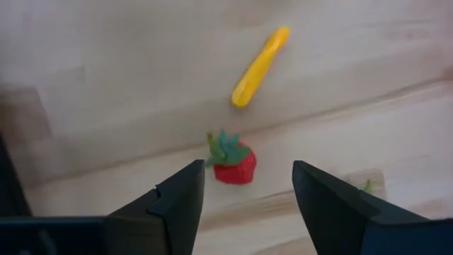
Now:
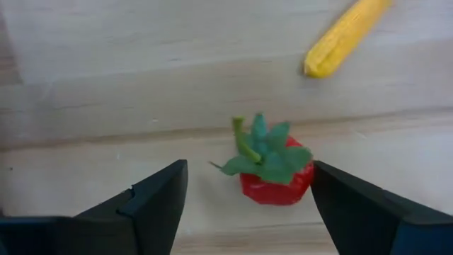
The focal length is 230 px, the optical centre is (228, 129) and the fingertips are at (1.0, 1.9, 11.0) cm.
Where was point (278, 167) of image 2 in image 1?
[235, 159]
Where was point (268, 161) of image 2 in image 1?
[229, 156]
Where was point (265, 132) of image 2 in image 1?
[226, 140]
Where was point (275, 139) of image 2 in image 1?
[232, 144]
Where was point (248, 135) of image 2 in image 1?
[216, 143]
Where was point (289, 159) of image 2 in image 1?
[240, 153]
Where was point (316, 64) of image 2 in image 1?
[236, 100]
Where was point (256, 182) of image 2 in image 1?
[223, 170]
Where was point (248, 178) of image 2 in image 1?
[218, 169]
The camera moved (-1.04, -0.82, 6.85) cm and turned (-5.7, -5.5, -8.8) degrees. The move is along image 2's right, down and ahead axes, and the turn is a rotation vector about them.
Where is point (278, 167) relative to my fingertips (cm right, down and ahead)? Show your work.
Same point in image 1: (235, 159)
Lens distortion: small
With the camera's turn undone = (235, 159) rotated by (5.7, 5.5, 8.8) degrees = (254, 139)
Disparity in y = 139 - 167 = -28 px
Pixels from centre = 139 - 129 = 10 px
Depth = (focal length · move down - pixels from centre · move ahead) / disparity = (230 · (-0.82) - 10 · 6.85) / (-28) = (-188.6 - 68.5) / (-28) = -257.1 / (-28) = 9.2 cm
Right of the camera = (x - centre x) · depth / focal length = (278 - 228) · 9.2 / 230 = 2.0 cm
Down from the camera = (y - centre y) · depth / focal length = (167 - 129) · 9.2 / 230 = 1.5 cm
Offset = (right, down, depth) - fingertips = (2.0, 1.5, 9.2) - (1.0, 1.9, 11.0) = (1.0, -0.4, -1.8) cm
Between the fingers? yes
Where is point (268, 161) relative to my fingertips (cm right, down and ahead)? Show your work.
Same point in image 1: (229, 156)
Lens distortion: small
With the camera's turn undone = (229, 156) rotated by (5.7, 5.5, 8.8) degrees = (249, 135)
Disparity in y = 135 - 161 = -26 px
Pixels from centre = 135 - 129 = 6 px
Depth = (focal length · move down - pixels from centre · move ahead) / disparity = (230 · (-0.82) - 6 · 6.85) / (-26) = (-188.6 - 41.1) / (-26) = -229.7 / (-26) = 8.8 cm
Right of the camera = (x - centre x) · depth / focal length = (268 - 228) · 8.8 / 230 = 1.5 cm
Down from the camera = (y - centre y) · depth / focal length = (161 - 129) · 8.8 / 230 = 1.2 cm
Offset = (right, down, depth) - fingertips = (1.5, 1.2, 8.8) - (1.0, 1.9, 11.0) = (0.5, -0.7, -2.2) cm
Between the fingers? maybe
